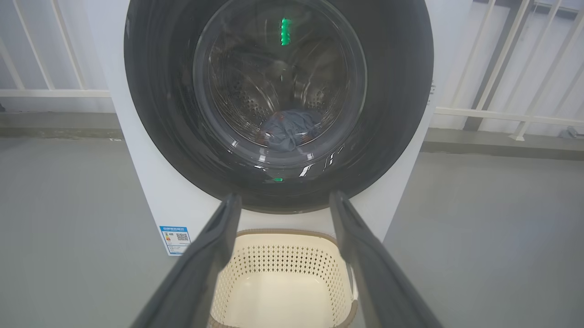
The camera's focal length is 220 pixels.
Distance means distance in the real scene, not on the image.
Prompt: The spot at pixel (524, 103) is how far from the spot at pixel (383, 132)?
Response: 158.0 centimeters

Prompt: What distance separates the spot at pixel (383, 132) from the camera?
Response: 39.5 centimeters

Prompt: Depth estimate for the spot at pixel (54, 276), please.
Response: 52.4 centimeters

